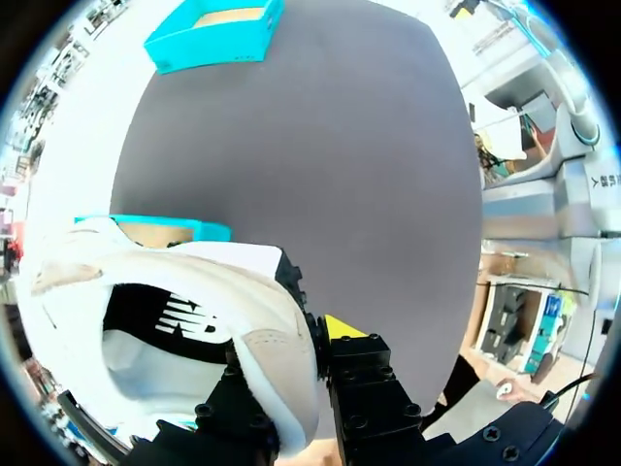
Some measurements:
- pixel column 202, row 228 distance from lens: 22 centimeters
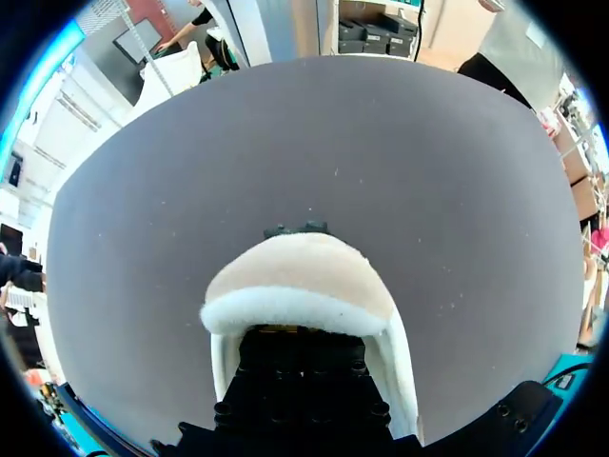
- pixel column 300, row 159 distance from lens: 18 centimeters
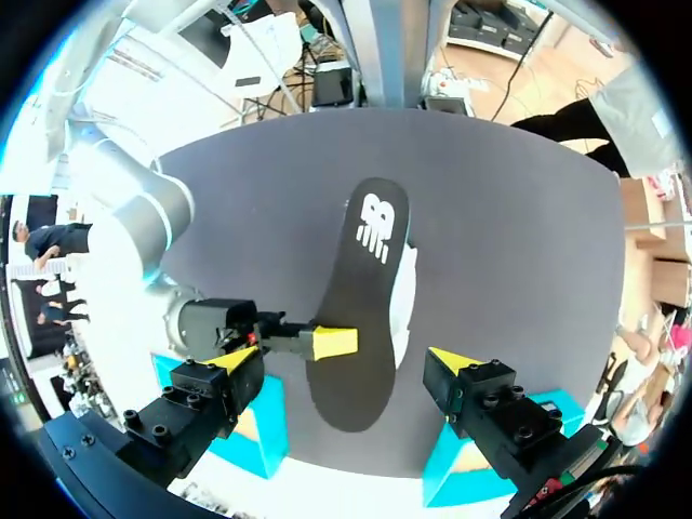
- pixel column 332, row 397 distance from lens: 21 centimeters
